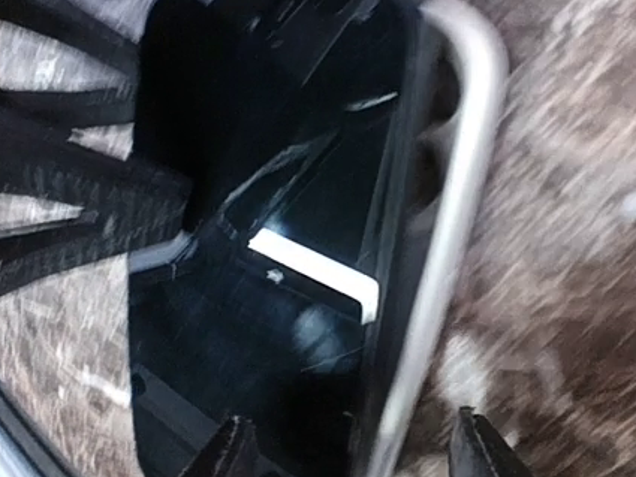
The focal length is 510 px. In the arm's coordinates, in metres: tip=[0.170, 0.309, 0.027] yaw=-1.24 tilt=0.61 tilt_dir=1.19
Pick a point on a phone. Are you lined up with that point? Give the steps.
Phone: pixel (285, 210)
Where the gripper would land if lowered vertically: (359, 437)
Error right in the picture ≈ -0.015 m
Error up in the picture ≈ 0.046 m
Picture right, in the arm's axes = (cos(yaw), sin(yaw)) = (cos(-1.24), sin(-1.24)) = (0.325, -0.946)
Picture up, in the arm's axes = (-sin(yaw), cos(yaw)) = (0.946, 0.325)
Move = error right · picture right + error up · picture up = -0.015 · (0.325, -0.946) + 0.046 · (0.946, 0.325) = (0.039, 0.029) m
New position = tip + move = (0.170, 0.309) + (0.039, 0.029) = (0.209, 0.338) m
Distance to move = √(0.039² + 0.029²) = 0.049 m
Lined up (within 0.02 m)? 0.049 ≥ 0.02, so no
